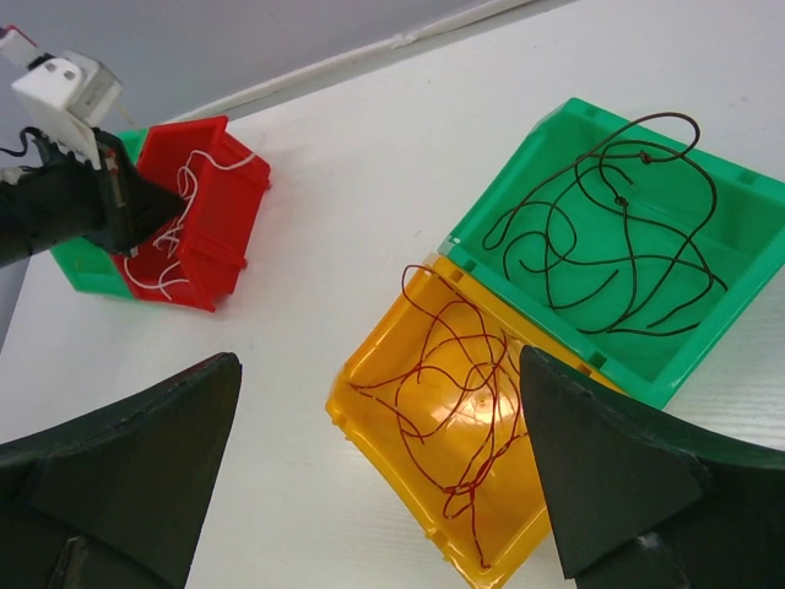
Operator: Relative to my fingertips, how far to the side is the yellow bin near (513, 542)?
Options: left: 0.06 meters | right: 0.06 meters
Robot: right: 0.06 meters
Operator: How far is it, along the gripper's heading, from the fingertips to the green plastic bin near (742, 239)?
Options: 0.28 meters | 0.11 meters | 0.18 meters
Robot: 0.11 meters
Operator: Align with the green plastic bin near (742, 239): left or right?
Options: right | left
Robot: right
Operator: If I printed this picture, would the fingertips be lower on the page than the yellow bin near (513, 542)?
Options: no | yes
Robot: no
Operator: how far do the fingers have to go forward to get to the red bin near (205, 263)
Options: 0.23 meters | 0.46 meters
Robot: 0.23 meters
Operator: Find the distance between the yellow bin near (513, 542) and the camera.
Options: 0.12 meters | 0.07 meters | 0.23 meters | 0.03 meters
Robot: 0.23 meters
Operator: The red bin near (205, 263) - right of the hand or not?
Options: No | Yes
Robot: No
